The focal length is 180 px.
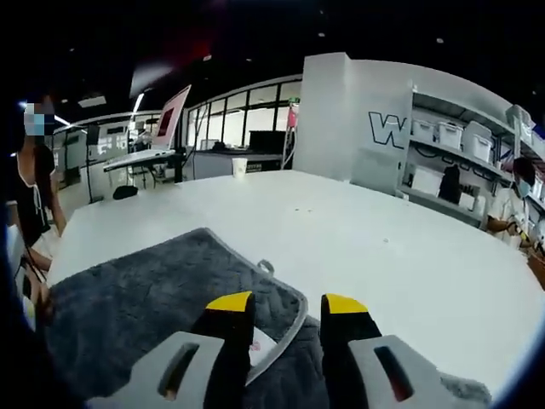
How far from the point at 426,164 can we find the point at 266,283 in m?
2.563

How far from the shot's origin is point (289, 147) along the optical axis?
8.742ft

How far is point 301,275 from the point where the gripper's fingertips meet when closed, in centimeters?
10.2

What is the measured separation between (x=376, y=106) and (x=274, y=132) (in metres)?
2.027

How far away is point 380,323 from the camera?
149 millimetres

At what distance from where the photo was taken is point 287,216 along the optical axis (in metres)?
0.414

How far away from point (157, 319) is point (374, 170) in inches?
78.47

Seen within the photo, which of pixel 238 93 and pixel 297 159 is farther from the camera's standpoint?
pixel 238 93

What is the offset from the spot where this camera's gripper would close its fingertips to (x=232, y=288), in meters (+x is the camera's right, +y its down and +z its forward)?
(-0.066, 0.026, 0.050)

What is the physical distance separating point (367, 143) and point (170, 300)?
8.792 feet

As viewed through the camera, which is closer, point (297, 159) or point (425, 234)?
point (425, 234)

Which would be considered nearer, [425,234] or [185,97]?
[425,234]

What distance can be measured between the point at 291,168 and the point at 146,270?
2.827 meters

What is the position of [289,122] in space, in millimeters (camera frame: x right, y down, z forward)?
(87, -1375, 2467)

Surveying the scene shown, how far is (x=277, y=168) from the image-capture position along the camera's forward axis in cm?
276.8

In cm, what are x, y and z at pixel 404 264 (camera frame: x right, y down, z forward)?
(21.5, 9.1, 25.6)

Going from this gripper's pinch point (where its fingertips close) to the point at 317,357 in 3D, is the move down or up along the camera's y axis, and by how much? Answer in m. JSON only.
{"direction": "down", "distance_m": 0.066}

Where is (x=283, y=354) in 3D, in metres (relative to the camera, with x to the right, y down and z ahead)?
(0.001, 0.117, 0.116)

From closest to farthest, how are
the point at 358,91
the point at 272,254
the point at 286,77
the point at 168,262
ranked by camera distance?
the point at 168,262
the point at 272,254
the point at 358,91
the point at 286,77

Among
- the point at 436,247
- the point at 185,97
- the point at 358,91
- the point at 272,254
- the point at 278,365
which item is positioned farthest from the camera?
the point at 358,91

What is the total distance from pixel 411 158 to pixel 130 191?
2.708 meters

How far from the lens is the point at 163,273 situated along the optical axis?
6.91 inches

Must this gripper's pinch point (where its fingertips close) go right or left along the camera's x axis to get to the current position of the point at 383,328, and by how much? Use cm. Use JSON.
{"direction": "right", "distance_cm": 9.7}

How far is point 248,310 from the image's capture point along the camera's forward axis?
0.269 feet

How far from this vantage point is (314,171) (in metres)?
2.621

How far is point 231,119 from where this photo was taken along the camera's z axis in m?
4.446

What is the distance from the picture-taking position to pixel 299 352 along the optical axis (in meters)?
0.118
